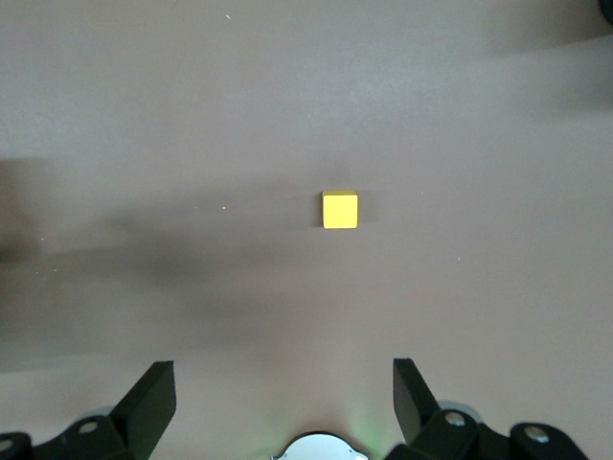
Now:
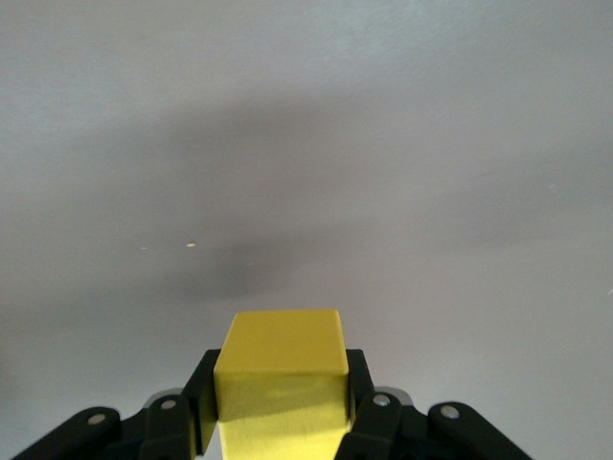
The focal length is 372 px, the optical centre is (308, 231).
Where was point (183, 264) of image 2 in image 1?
[217, 219]
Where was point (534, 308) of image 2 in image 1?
[419, 266]
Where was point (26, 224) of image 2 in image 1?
[130, 186]
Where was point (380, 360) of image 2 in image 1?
[328, 295]
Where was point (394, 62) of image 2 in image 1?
[344, 121]
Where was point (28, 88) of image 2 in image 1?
[155, 112]
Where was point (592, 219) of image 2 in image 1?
[446, 214]
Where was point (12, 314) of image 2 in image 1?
[103, 244]
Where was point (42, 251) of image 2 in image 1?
[135, 203]
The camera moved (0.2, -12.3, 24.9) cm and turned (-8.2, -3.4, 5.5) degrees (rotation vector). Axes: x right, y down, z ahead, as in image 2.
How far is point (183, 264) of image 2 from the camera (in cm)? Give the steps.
In image 1: (217, 219)
Lens distortion: small
With the camera's turn undone = (217, 219) rotated by (8.2, 3.4, -5.5) degrees = (236, 173)
Disparity in y = 173 − 264 = -91 px
Pixels from centre = 173 − 231 = -58 px
Depth = (focal length × move down − pixels from centre × move ahead) ÷ disparity = (372 × (-12.3) − (-58) × 24.9) ÷ (-91) = (-4575.6 − (-1444.2)) ÷ (-91) = -3131.4 ÷ (-91) = 34.4 cm
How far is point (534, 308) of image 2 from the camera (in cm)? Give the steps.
In image 1: (419, 266)
Lens distortion: small
With the camera's turn undone = (419, 266) rotated by (8.2, 3.4, -5.5) degrees = (444, 201)
Disparity in y = 201 − 308 = -107 px
Pixels from centre = 201 − 231 = -30 px
Depth = (focal length × move down − pixels from centre × move ahead) ÷ disparity = (372 × (-12.3) − (-30) × 24.9) ÷ (-107) = (-4575.6 − (-747)) ÷ (-107) = -3828.6 ÷ (-107) = 35.8 cm
